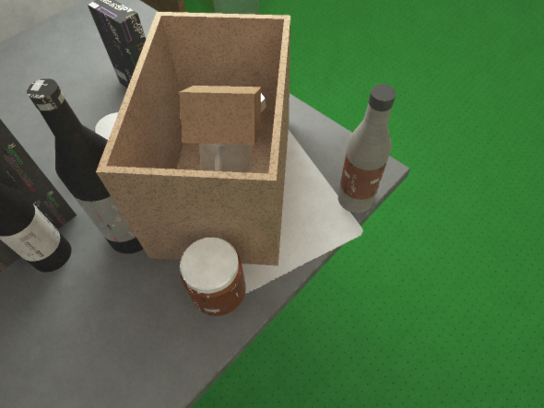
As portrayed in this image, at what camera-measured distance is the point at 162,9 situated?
2.108 m

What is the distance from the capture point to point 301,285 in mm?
634

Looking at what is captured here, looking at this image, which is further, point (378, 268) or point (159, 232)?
point (378, 268)

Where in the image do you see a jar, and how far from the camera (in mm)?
(213, 275), 526 mm

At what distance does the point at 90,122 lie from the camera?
2.669ft

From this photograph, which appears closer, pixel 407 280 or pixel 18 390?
pixel 18 390

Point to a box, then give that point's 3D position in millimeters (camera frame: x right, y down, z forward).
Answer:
[220, 114], at (-63, -109, 514)

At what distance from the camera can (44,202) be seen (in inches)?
24.90

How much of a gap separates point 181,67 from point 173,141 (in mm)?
123

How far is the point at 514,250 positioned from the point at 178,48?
4.357ft

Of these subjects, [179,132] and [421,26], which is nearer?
[179,132]

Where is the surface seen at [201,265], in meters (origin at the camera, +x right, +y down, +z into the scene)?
(-0.090, 0.079, 0.534)

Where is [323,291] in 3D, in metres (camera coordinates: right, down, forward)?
(0.170, 0.291, 1.389)

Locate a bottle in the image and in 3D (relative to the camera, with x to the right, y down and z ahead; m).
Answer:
(367, 153), at (0.129, -0.068, 0.565)

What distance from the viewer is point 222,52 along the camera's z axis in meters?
0.669

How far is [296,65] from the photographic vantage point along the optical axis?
2.004 meters

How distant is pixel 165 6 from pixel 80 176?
6.098 ft

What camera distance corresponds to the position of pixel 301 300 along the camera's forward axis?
1.373 metres

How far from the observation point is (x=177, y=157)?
74.2 cm

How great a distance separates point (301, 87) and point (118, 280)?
1.485m
